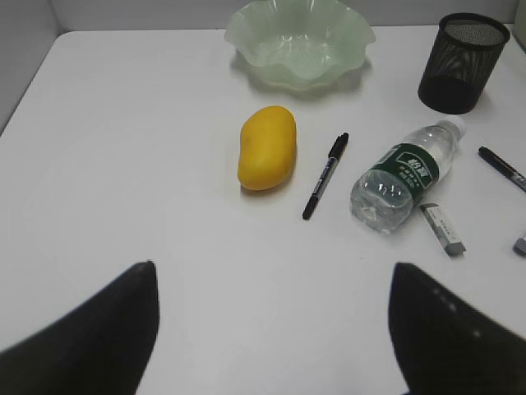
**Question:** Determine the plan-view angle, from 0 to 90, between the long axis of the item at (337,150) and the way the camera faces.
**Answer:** 25°

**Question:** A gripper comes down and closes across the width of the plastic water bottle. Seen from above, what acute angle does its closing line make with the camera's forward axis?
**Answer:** 42°

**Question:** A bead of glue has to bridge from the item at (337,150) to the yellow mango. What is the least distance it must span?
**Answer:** 28 mm

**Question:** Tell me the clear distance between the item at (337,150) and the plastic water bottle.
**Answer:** 33 mm

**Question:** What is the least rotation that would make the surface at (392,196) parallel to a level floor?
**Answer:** 39°

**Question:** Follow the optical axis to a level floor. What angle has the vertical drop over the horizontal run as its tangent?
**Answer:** 51°

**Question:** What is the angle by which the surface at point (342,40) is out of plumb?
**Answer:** 33°

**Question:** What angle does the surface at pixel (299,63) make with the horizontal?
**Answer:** 1°

